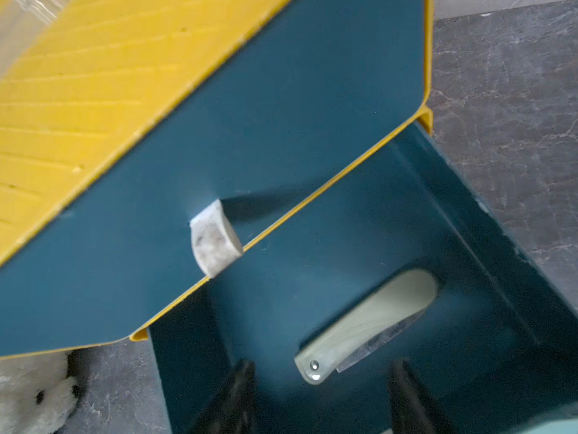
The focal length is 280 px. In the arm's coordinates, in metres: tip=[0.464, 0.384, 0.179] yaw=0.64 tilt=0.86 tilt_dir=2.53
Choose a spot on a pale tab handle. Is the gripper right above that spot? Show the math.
Pale tab handle: at (216, 238)
Where the gripper would land: (371, 349)
Offset right in the picture ~ -0.025 m
Offset up in the picture ~ 0.039 m
Picture right, in the arm's axes = (cos(yaw), sin(yaw)) = (cos(0.64), sin(0.64)) = (0.802, 0.597)
Picture up, in the arm's axes = (-sin(yaw), cos(yaw)) = (-0.597, 0.802)
Move = offset right * picture right + offset up * picture up = -0.025 * (0.802, 0.597) + 0.039 * (-0.597, 0.802) = (-0.043, 0.016) m
New position = tip + move = (0.464, 0.384) + (-0.043, 0.016) = (0.421, 0.400) m
Distance to move = sqrt((-0.043)**2 + 0.016**2) = 0.046 m
Lined up (within 0.02 m)? 0.046 >= 0.02, so no
